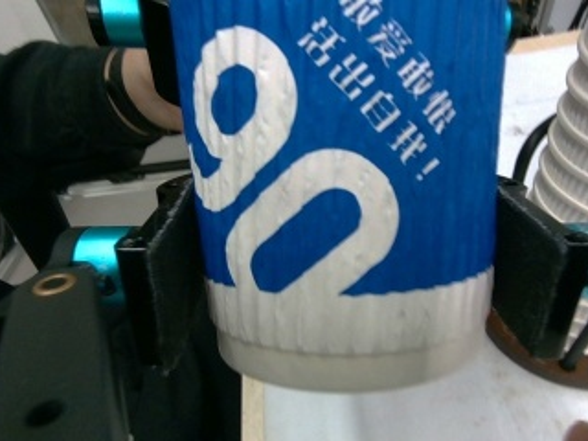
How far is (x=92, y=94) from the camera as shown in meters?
0.264

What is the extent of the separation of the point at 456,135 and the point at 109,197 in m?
1.720

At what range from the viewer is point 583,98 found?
6.10 inches

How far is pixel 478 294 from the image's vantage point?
81 millimetres

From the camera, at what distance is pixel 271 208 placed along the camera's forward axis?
73 mm

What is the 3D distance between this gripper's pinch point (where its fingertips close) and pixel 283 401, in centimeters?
16.9

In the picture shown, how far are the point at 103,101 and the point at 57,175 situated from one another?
135mm

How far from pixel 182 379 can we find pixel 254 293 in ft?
1.001

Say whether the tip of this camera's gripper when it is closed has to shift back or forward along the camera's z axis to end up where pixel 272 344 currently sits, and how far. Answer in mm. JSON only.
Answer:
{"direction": "back", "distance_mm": 32}

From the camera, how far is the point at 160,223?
3.15 inches

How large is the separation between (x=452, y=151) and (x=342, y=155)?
0.019m

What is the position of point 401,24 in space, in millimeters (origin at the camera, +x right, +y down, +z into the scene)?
(17, -30, 61)

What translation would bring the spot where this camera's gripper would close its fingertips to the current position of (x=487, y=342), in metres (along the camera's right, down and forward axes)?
(0.112, 0.072, 0.139)

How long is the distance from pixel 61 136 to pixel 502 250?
30.9 centimetres

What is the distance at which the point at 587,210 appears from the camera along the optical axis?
17.0 cm

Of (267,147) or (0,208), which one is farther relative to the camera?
(0,208)

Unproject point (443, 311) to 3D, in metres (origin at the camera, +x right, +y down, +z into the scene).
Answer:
(0.029, 0.018, 0.077)

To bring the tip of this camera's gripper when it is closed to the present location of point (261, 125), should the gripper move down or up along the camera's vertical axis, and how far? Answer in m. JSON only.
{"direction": "up", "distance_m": 0.022}

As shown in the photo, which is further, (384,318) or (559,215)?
(559,215)

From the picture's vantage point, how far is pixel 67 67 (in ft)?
0.901

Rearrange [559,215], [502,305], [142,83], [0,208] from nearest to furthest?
1. [502,305]
2. [559,215]
3. [142,83]
4. [0,208]

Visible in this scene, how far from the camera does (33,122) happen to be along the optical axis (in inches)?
11.62

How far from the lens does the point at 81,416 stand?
46 millimetres

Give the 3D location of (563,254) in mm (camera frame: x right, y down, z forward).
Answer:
(49, 6, 71)

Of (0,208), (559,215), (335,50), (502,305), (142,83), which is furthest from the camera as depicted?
(0,208)

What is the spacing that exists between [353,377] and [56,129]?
0.301m

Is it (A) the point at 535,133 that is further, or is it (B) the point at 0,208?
(B) the point at 0,208
